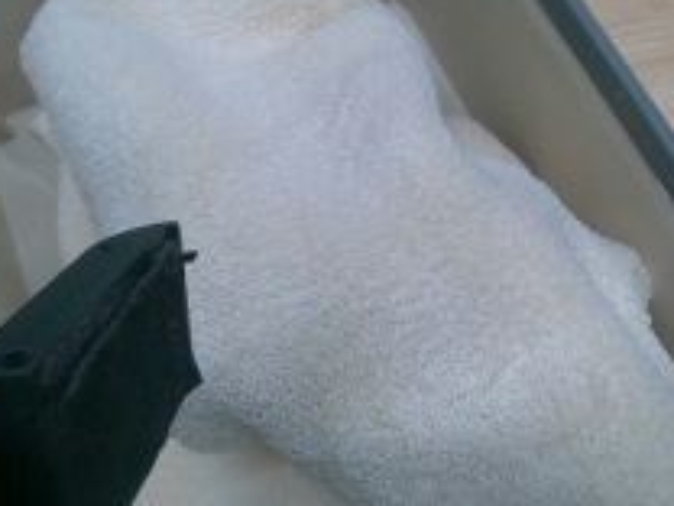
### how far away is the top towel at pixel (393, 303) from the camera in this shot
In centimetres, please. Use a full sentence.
The camera is separated from the top towel at pixel (393, 303) by 13.2 cm.

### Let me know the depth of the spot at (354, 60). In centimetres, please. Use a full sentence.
The depth of the spot at (354, 60) is 18.8 cm.

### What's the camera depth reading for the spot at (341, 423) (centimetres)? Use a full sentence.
The distance from the camera to the spot at (341, 423) comes out to 13.0 cm.

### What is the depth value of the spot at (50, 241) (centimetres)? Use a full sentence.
The camera depth at the spot at (50, 241) is 25.3 cm.

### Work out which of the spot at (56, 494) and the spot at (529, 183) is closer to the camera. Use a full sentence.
In the comparison between the spot at (56, 494) and the spot at (529, 183), the closer to the camera is the spot at (56, 494).

